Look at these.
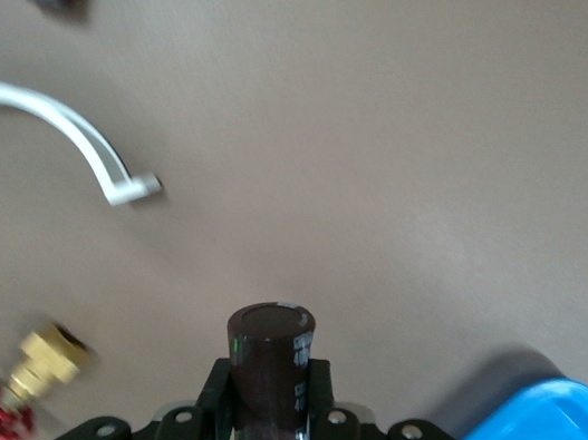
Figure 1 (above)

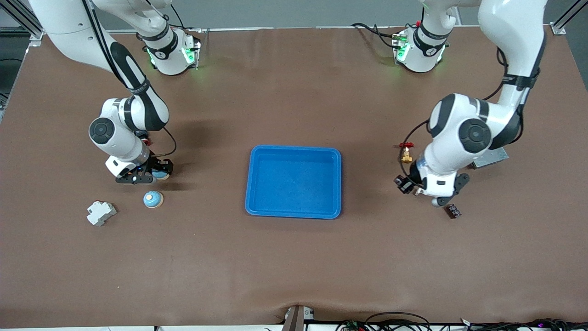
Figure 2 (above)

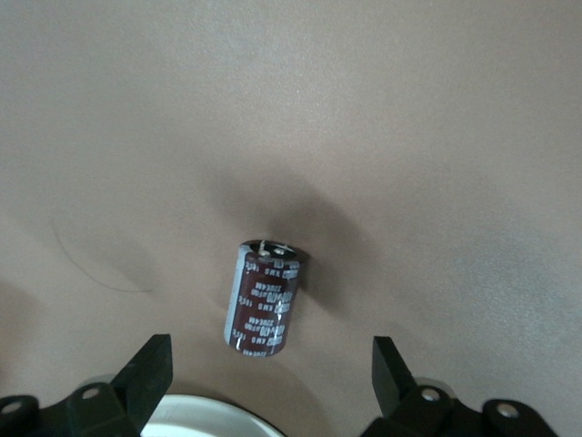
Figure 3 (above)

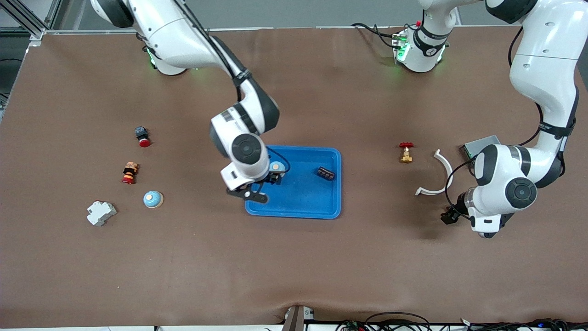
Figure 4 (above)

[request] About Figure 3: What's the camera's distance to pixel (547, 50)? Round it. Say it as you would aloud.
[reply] Six inches.
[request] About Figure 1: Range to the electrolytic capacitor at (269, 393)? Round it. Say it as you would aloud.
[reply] Five inches.
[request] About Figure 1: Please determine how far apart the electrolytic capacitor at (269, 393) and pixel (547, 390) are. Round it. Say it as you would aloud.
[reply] Nine inches.
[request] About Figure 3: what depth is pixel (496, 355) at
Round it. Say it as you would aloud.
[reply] Seven inches.
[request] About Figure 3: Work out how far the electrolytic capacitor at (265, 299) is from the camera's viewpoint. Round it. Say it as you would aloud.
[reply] Six inches.
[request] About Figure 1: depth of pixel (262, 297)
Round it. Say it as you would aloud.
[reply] Twelve inches.
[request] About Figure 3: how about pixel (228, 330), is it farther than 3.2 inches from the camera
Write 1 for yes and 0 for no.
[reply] 1
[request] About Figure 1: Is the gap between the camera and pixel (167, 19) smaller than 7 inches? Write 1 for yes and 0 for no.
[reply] 0
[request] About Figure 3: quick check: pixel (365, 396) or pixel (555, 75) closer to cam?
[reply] Pixel (555, 75).
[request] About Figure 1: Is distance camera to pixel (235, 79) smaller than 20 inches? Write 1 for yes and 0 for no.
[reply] 1
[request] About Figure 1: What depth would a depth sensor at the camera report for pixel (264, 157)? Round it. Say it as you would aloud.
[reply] Eleven inches.
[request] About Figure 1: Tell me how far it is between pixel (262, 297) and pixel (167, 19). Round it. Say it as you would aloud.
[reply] Seven inches.
